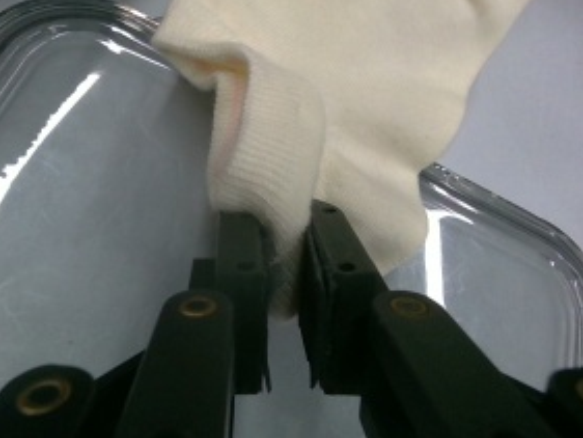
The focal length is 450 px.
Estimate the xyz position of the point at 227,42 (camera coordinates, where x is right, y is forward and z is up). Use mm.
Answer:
(-14, 96, 38)

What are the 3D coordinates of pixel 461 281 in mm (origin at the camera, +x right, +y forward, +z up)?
(50, 143, -19)

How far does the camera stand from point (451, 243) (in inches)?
5.73

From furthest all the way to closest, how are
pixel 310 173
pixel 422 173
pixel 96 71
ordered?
pixel 422 173, pixel 96 71, pixel 310 173

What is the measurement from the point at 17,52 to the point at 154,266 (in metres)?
0.067

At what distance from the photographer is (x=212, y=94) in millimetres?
126

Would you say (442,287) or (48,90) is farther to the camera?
(442,287)

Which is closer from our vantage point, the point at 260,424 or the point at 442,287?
the point at 260,424

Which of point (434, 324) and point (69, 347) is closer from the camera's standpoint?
point (434, 324)

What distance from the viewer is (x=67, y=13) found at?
0.116 meters

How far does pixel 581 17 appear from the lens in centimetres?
20.9

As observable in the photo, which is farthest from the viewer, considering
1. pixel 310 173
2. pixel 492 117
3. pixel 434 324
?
pixel 492 117

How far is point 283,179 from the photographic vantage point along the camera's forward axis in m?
0.090

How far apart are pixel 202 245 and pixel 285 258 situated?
3.0cm

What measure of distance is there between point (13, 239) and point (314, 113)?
7.4 cm

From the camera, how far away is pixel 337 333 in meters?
0.076

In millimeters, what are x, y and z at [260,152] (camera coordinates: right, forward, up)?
(-6, 89, 13)

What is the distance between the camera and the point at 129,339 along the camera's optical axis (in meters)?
0.101

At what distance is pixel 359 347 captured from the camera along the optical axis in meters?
0.076

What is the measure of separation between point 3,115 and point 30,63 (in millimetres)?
17

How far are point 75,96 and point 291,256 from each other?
7.2cm

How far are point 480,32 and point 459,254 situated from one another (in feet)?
0.283

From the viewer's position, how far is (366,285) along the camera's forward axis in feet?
0.245
